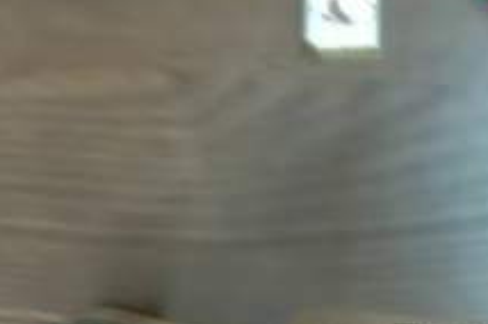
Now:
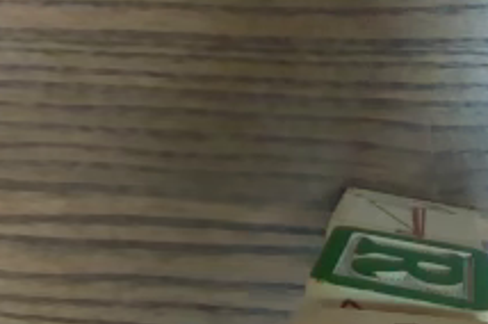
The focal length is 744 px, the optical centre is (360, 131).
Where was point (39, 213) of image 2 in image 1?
out of view
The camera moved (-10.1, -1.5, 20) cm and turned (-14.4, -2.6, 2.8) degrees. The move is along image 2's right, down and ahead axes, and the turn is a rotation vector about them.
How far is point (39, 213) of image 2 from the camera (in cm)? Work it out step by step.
In image 1: out of view, so can't triangulate
Depth ≈ 18.4 cm
